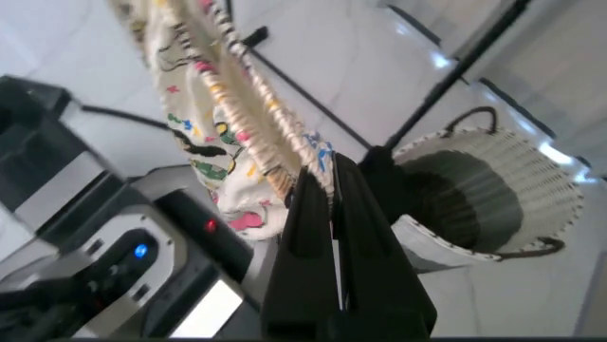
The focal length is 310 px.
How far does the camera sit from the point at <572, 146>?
About 50.4 inches
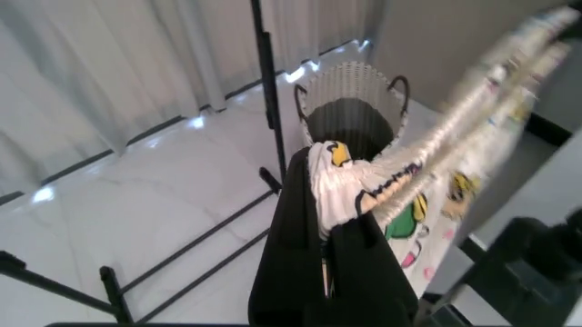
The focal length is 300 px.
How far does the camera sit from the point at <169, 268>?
About 43.0 inches
